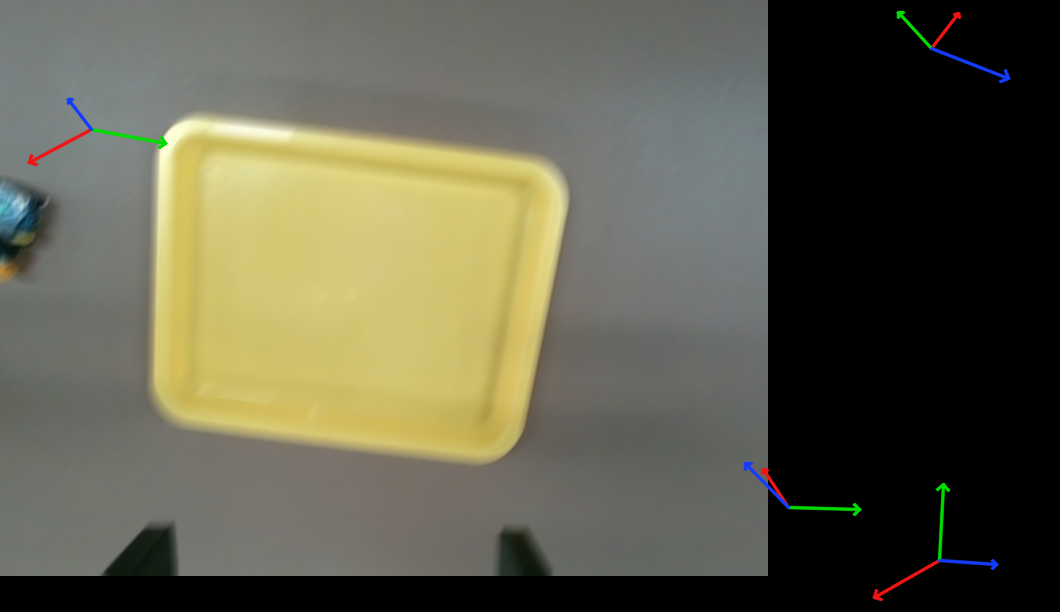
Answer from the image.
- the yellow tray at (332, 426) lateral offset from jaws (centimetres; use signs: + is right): -2.9
